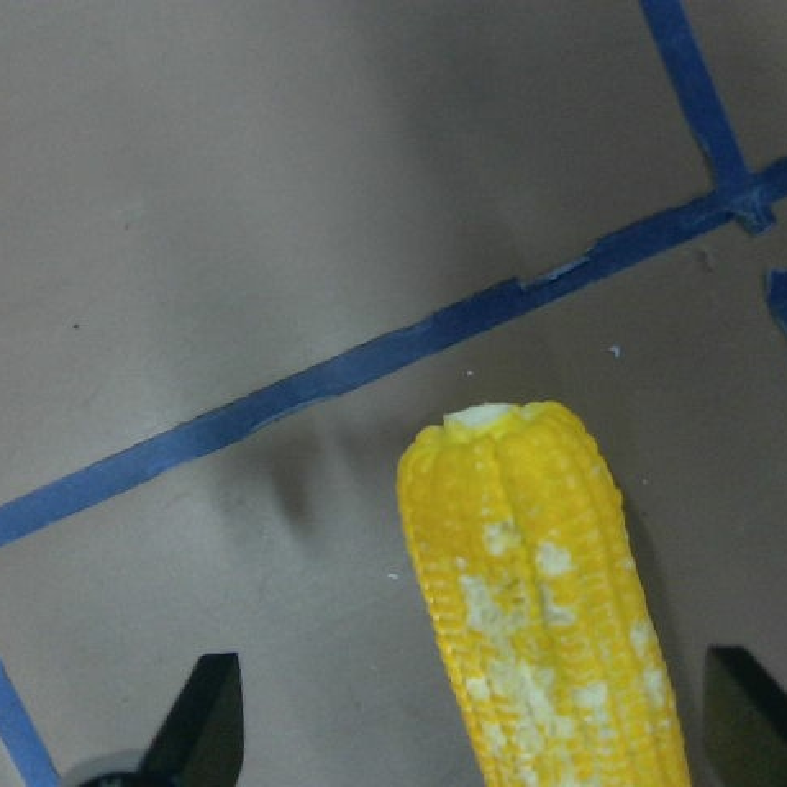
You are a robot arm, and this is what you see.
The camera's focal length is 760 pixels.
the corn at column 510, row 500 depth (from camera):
0.16m
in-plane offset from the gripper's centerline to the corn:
right 0.01m and up 0.04m
